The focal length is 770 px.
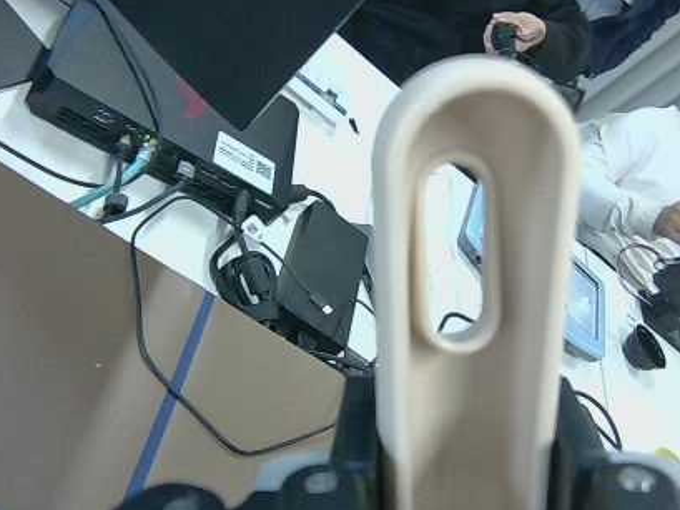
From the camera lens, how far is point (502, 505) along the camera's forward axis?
150 millimetres

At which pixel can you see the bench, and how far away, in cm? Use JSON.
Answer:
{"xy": [635, 409], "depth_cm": 115.0}

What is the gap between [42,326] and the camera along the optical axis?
0.554 meters

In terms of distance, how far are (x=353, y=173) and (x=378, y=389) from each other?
0.889m

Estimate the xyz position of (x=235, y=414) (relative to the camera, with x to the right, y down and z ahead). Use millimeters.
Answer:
(-82, 126, 618)

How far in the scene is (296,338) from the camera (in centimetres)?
77.6

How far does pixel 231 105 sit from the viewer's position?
68.2 cm

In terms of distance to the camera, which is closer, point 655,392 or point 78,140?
point 78,140

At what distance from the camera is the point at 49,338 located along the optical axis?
1.815ft

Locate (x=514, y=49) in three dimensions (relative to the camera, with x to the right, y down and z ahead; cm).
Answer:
(29.3, -34.7, 127.4)

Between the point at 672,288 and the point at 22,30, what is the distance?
112.7cm

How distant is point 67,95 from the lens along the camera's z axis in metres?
0.729

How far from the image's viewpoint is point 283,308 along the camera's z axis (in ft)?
2.505

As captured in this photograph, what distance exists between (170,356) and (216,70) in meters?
0.246

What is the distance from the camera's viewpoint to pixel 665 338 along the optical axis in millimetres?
1404

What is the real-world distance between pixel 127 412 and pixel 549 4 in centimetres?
112.9

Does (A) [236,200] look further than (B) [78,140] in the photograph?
Yes

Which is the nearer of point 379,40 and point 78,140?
point 78,140
